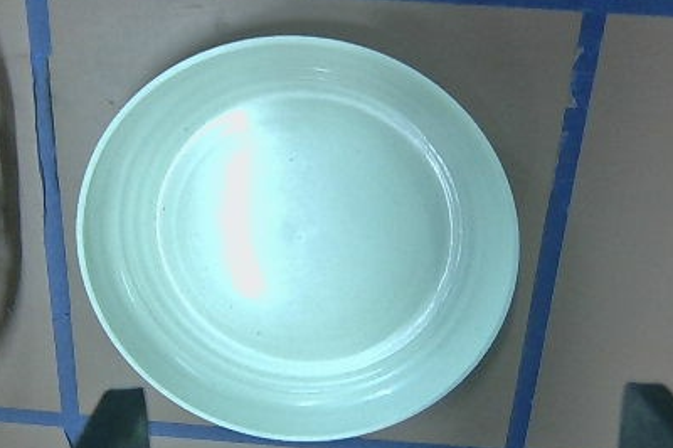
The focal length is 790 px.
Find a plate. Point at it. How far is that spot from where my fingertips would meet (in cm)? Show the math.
Where the fingertips would meet: at (382, 406), depth ≈ 15.9 cm
Plate: at (300, 224), depth ≈ 36.4 cm
Ahead = object depth - fingertip depth = 36.4 - 15.9 = 20.5 cm
Right of the fingertips ≈ -2.3 cm
Down from the fingertips ≈ -3.4 cm
Total distance = sqrt(ahead^2 + right^2 + down^2) = sqrt(20.5^2 + (-2.3)^2 + (-3.4)^2) = 20.9 cm
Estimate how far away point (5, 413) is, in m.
0.427
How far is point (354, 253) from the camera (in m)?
0.368
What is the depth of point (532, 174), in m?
0.355
